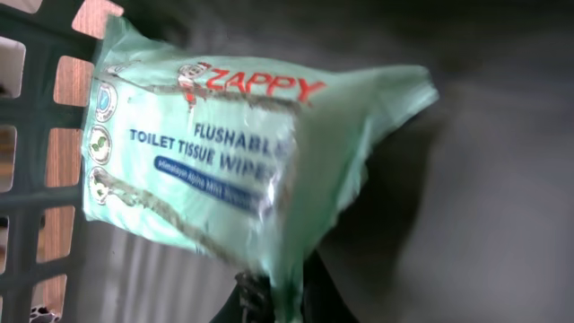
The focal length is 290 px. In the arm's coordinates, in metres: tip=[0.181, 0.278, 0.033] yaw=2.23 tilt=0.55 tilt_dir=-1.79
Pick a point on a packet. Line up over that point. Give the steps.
Packet: at (230, 139)
Where the gripper would land: (300, 250)
Error right in the picture ≈ -0.009 m
Error up in the picture ≈ 0.040 m
Picture right, in the arm's axes = (cos(yaw), sin(yaw)) = (cos(2.23), sin(2.23)) = (-0.612, 0.790)
Picture up, in the arm's axes = (-sin(yaw), cos(yaw)) = (-0.790, -0.612)
Move = error right × picture right + error up × picture up = -0.009 × (-0.612, 0.790) + 0.040 × (-0.790, -0.612) = (-0.026, -0.032) m
New position = tip + move = (0.181, 0.278) + (-0.026, -0.032) = (0.155, 0.246) m
Length of the move = √((-0.026)² + (-0.032)²) = 0.041 m
Already lined up (within 0.02 m)? 0.041 ≥ 0.02, so no
